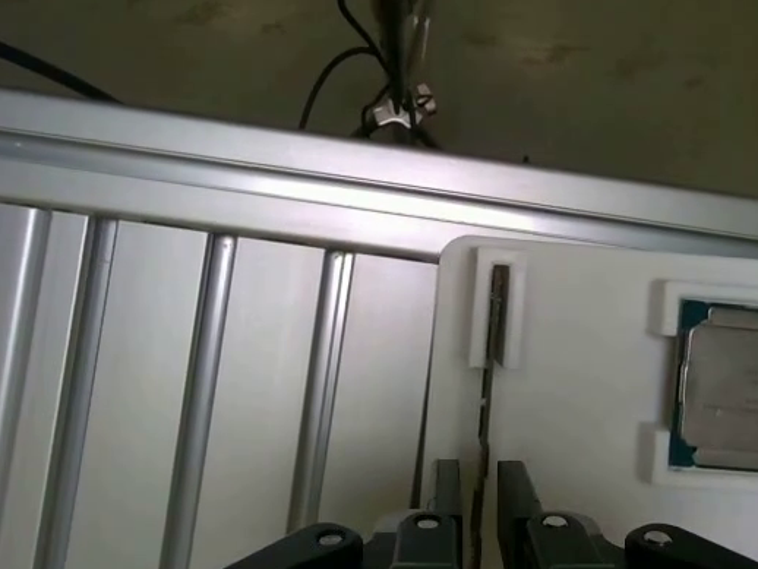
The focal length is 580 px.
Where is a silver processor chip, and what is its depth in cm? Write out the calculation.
Pixel: (749, 367)
Opposite edges: (741, 468), (754, 314)
Apparent size = sqrt((754 - 741)^2 + (468 - 314)^2) = 155 px
True size: about 4.9 cm
Distance = focal length * true size / apparent size = 580 * 4.9 / 155 = 18.3 cm
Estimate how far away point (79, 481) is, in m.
0.19
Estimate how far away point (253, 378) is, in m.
0.19
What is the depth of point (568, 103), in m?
1.09
